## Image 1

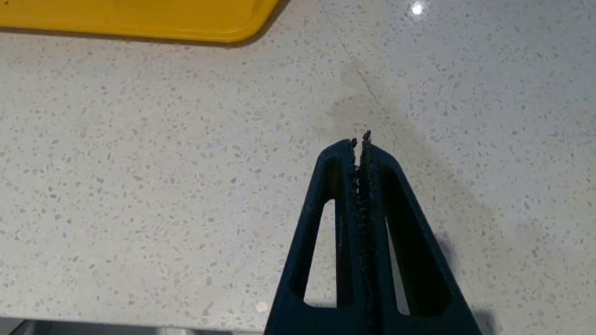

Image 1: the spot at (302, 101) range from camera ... 13.8 inches
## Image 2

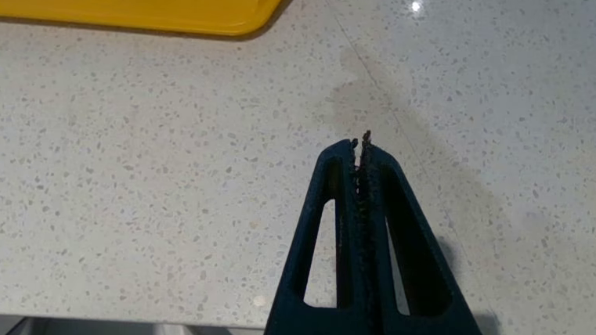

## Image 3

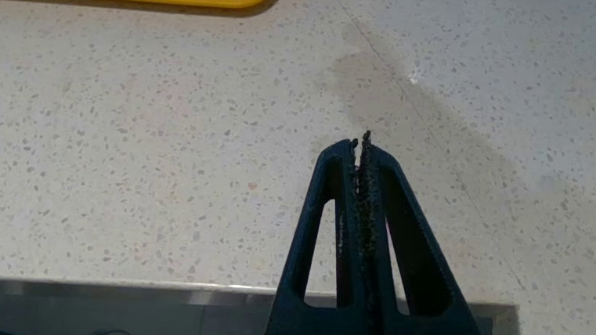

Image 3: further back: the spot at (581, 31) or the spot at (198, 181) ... the spot at (581, 31)
